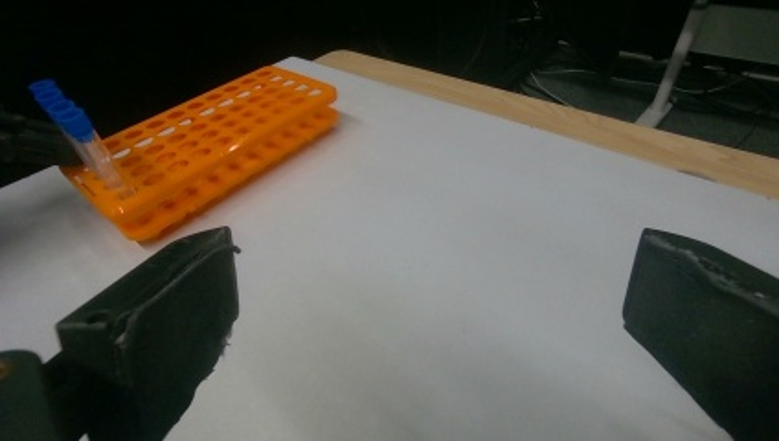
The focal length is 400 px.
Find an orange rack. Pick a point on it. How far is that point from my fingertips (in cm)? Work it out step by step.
Where the fingertips would meet: pixel (420, 243), depth ≈ 11.2 cm
Orange rack: pixel (190, 153), depth ≈ 35.0 cm
Forward = object depth - fingertip depth = 35.0 - 11.2 = 23.8 cm
Right of the fingertips ≈ -18.3 cm
Down from the fingertips ≈ -6.5 cm
Distance = √(forward² + right² + down²) = √(23.8² + (-18.3)² + (-6.5)²) = 30.7 cm
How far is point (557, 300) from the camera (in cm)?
26.5
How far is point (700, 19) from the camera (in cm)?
127.8
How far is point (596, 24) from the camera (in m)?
1.565
